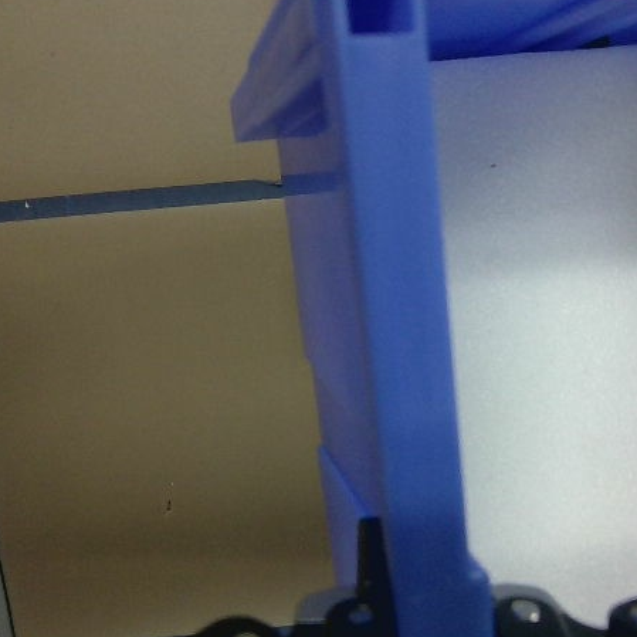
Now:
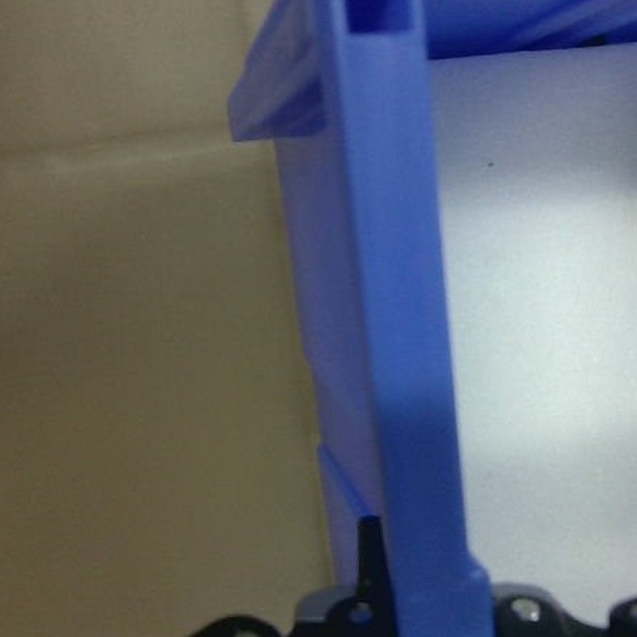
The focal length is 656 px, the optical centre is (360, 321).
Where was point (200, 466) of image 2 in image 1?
out of view
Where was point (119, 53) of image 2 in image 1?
out of view
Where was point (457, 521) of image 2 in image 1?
on the gripper
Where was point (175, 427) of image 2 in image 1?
out of view
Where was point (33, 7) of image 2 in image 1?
out of view
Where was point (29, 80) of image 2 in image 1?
out of view
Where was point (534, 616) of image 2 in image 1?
on the gripper
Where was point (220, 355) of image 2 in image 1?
out of view
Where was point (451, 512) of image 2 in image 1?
on the gripper
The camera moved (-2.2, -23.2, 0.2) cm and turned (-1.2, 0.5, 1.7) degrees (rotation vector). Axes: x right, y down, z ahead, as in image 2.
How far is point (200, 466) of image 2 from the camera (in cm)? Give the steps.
In image 1: out of view, so can't triangulate
Estimated depth: about 29.8 cm
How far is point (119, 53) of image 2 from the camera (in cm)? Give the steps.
In image 1: out of view, so can't triangulate
Estimated depth: about 26.5 cm
